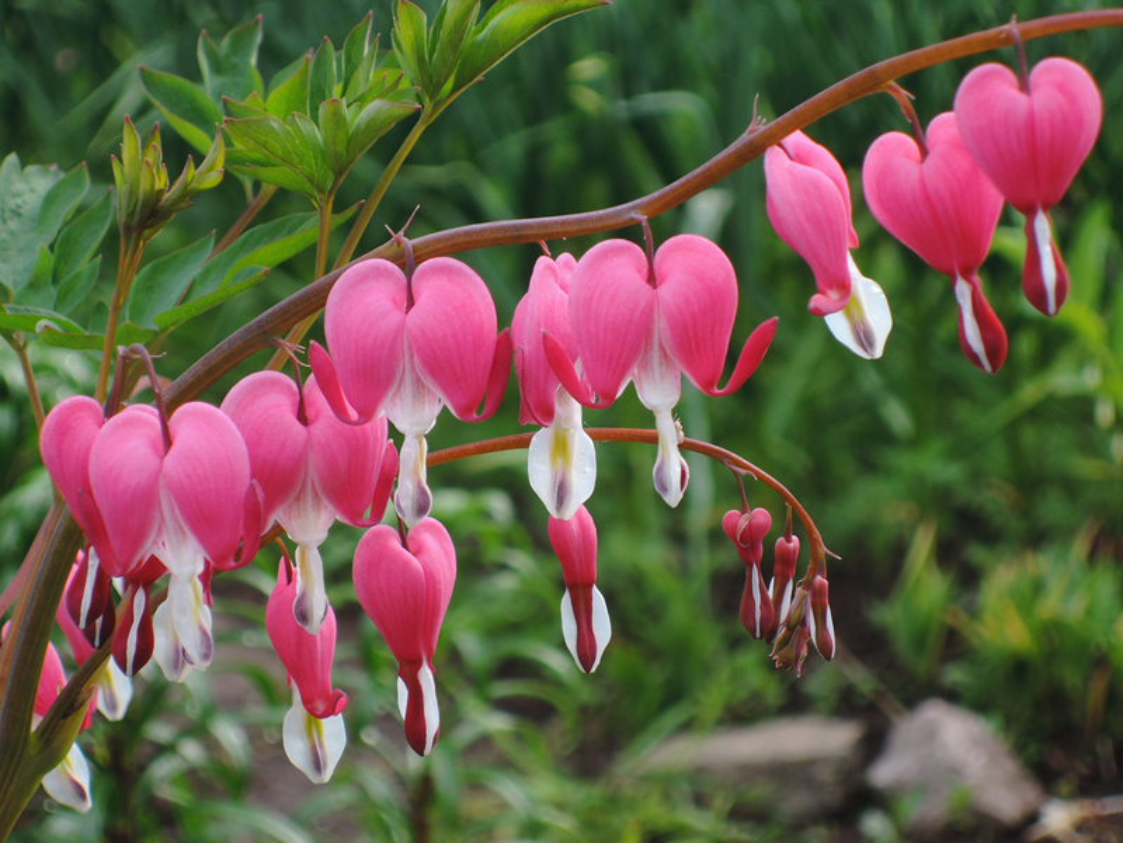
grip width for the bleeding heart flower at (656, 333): 26 millimetres
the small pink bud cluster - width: 11 millimetres
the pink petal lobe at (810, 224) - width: 8 millimetres
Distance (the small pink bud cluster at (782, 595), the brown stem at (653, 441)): 26 millimetres
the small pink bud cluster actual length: 22 millimetres
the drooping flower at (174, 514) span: 29 millimetres
